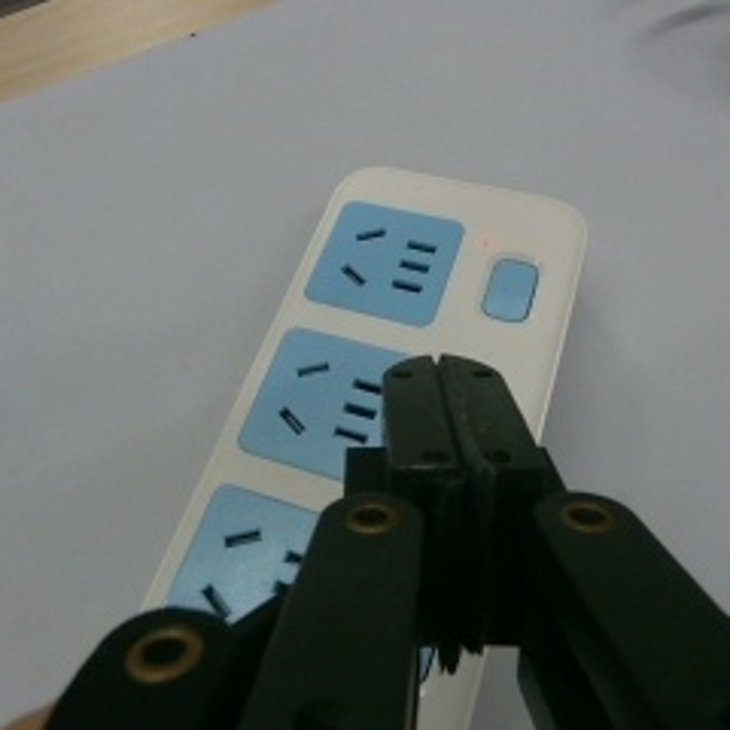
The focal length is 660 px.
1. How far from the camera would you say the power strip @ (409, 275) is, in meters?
0.169 meters
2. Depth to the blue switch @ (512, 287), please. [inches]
6.5 inches
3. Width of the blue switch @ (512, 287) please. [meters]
0.012 meters
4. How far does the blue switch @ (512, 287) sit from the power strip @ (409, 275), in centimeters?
2.6 centimeters
